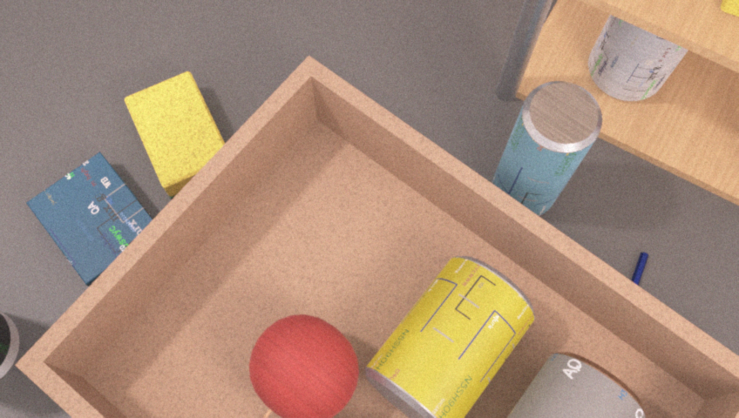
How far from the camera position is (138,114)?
1.978ft

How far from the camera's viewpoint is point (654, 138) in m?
0.620

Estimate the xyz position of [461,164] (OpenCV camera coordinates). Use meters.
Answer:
(0.067, -0.033, 0.539)

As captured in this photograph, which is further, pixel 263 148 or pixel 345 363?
pixel 263 148

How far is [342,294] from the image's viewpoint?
578 millimetres

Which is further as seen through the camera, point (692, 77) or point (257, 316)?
point (692, 77)

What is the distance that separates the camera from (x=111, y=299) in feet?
1.688

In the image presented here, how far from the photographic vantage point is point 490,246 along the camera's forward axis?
0.592 meters

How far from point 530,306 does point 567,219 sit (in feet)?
0.389

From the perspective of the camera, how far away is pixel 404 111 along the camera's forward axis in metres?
0.638

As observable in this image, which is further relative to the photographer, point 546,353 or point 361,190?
point 361,190

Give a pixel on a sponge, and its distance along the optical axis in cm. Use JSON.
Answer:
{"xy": [175, 130], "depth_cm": 59.8}

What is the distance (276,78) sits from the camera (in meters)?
0.648

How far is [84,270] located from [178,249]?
0.241 ft

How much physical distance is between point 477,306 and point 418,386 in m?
0.067

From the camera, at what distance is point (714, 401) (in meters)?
0.531

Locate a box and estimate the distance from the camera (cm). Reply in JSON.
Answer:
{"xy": [91, 216], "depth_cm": 57.7}

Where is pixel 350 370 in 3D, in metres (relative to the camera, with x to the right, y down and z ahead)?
(-0.013, 0.109, 0.501)

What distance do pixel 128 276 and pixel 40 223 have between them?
135 millimetres
